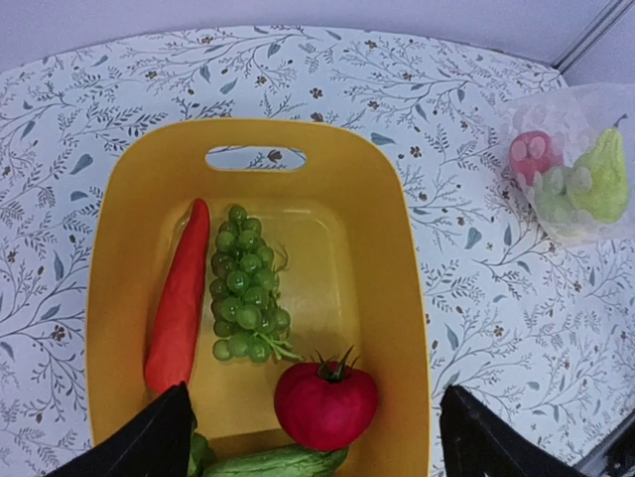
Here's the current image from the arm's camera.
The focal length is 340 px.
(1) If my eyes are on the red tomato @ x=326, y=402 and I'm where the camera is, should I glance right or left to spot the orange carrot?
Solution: left
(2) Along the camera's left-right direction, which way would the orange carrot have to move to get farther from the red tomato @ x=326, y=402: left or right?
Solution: left
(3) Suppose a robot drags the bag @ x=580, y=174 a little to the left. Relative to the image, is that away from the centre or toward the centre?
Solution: toward the centre
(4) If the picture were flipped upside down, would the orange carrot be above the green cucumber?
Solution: no
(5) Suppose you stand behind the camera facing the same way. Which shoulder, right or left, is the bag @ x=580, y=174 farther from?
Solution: left
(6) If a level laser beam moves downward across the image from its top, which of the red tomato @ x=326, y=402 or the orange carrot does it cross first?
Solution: the orange carrot
